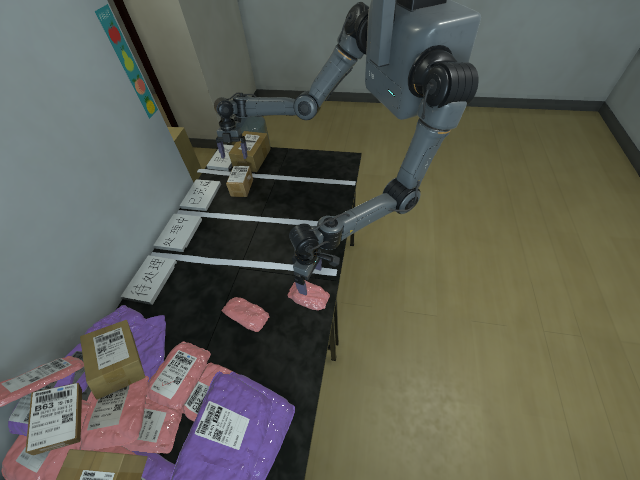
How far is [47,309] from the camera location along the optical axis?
0.95 m

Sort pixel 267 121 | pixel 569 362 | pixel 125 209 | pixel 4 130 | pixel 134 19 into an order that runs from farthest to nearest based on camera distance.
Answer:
pixel 267 121 > pixel 134 19 > pixel 569 362 > pixel 125 209 > pixel 4 130

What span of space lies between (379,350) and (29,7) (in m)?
1.87

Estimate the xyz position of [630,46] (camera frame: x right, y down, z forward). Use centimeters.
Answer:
(256.6, -159.9, 267.8)

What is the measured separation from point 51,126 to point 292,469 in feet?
3.77

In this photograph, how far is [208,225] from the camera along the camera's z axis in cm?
144.8

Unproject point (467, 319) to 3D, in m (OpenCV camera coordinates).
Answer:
(0.853, 0.460, 1.874)

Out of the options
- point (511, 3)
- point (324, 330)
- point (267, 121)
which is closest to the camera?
point (324, 330)

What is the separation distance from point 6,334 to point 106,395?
0.30 metres

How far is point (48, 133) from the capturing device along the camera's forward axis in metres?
0.90

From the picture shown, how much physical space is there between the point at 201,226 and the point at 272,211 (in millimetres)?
321

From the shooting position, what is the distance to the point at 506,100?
3.18 m

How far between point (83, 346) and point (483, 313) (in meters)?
1.90

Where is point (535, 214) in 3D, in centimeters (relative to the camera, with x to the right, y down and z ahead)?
(155.7, -18.4, 234.2)

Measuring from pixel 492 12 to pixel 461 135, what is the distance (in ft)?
3.19

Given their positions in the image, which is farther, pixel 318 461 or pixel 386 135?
pixel 386 135

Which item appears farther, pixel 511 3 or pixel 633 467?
pixel 511 3

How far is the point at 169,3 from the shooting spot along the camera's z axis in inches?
86.14

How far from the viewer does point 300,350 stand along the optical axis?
1068mm

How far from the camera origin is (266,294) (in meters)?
1.21

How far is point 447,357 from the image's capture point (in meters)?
1.75

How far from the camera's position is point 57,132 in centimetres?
92.3

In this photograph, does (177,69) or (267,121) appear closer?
(177,69)
